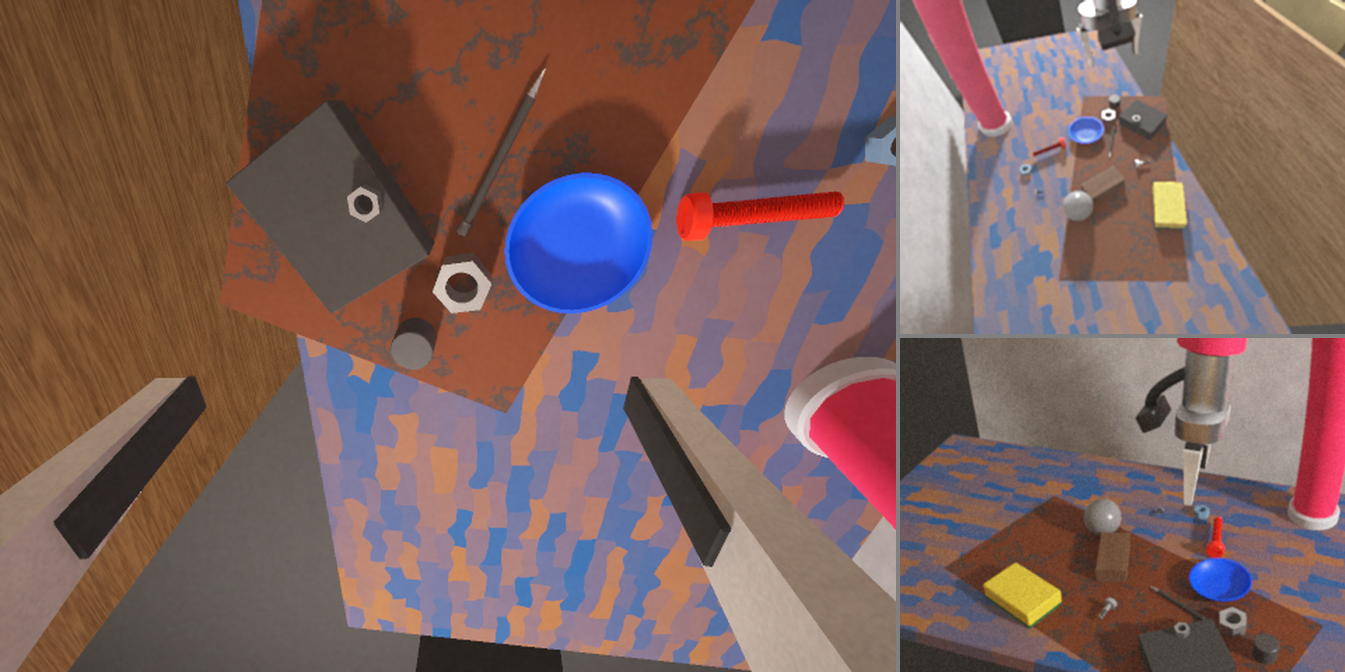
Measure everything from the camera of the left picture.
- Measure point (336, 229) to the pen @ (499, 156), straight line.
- 12.0 centimetres.
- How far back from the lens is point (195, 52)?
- 72.6 centimetres.
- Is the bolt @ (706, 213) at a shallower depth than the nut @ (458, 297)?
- Yes.
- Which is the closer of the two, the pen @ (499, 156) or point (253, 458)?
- The pen @ (499, 156).
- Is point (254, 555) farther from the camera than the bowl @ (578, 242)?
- Yes.
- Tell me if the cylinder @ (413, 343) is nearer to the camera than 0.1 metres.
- No.
